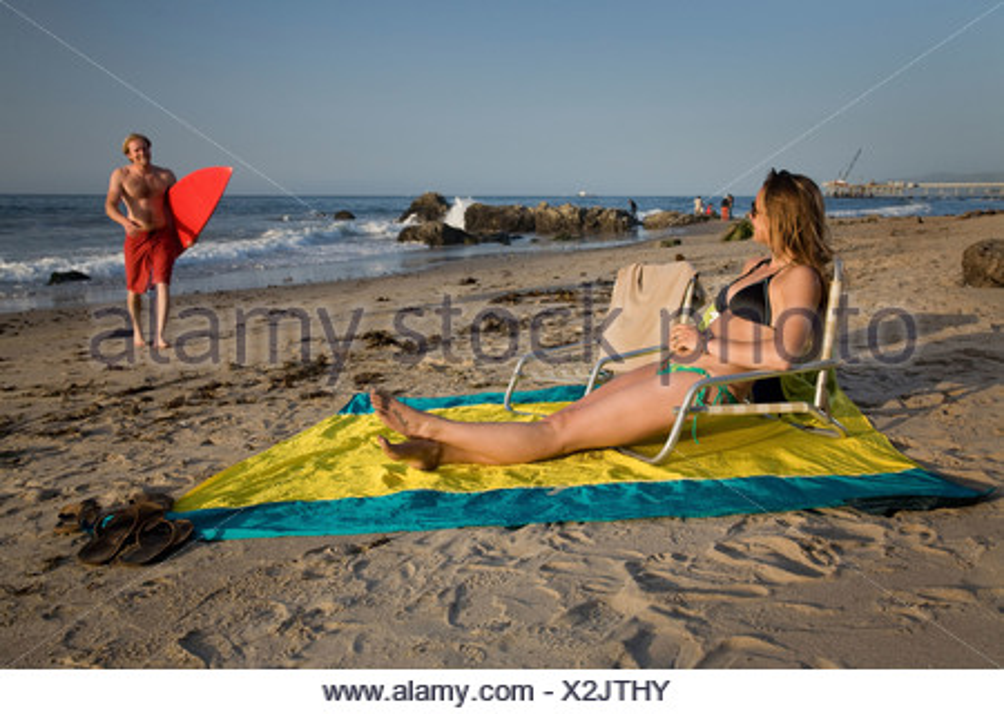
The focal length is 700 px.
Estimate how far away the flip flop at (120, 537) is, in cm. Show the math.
Edge pixels: (83, 563), (151, 503)
Actual size ≈ 35.3 cm
Size in the image = √((151 - 83)² + (563 - 503)²) = 91 px
Distance = focal length · actual size / size in the image = 700 · 35.3 / 91 = 271.5 cm
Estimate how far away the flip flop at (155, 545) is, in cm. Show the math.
Edge pixels: (122, 564), (187, 520)
Actual size ≈ 30.6 cm
Size in the image = √((187 - 122)² + (564 - 520)²) = 78 px
Distance = focal length · actual size / size in the image = 700 · 30.6 / 78 = 274.6 cm
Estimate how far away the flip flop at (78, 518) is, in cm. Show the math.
Edge pixels: (57, 516), (99, 516)
Actual size ≈ 18.0 cm
Size in the image = 99 - 57 = 42 px
Distance = focal length · actual size / size in the image = 700 · 18.0 / 42 = 300.0 cm
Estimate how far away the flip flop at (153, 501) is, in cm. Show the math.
Edge pixels: (129, 497), (174, 505)
Actual size ≈ 19.2 cm
Size in the image = √((174 - 129)² + (505 - 497)²) = 46 px
Distance = focal length · actual size / size in the image = 700 · 19.2 / 46 = 292.2 cm
